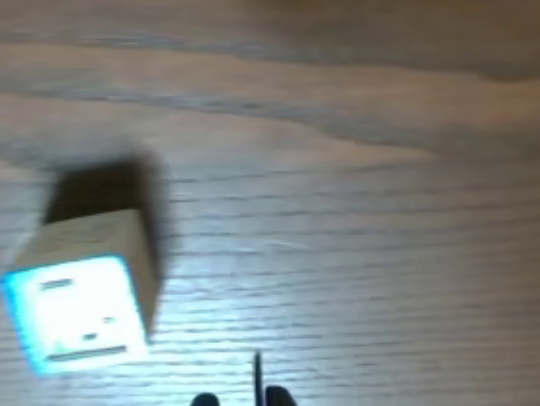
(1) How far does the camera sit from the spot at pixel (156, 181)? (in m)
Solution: 0.170
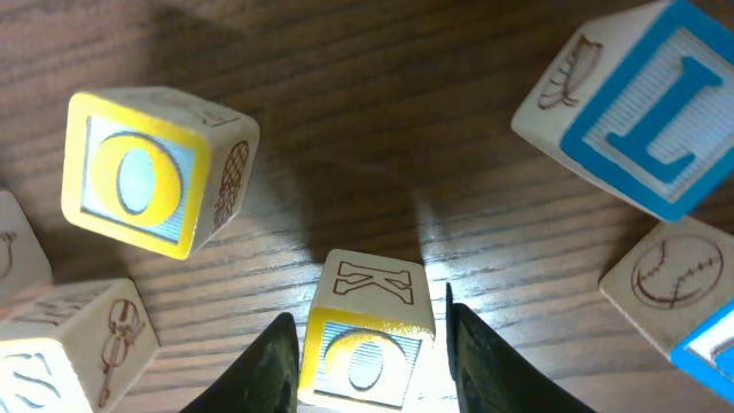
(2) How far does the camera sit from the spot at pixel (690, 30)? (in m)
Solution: 0.061
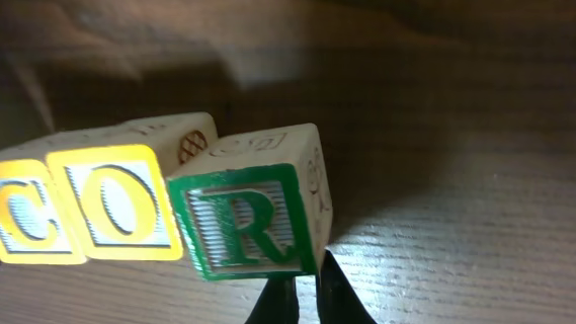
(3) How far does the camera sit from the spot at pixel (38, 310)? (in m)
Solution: 0.149
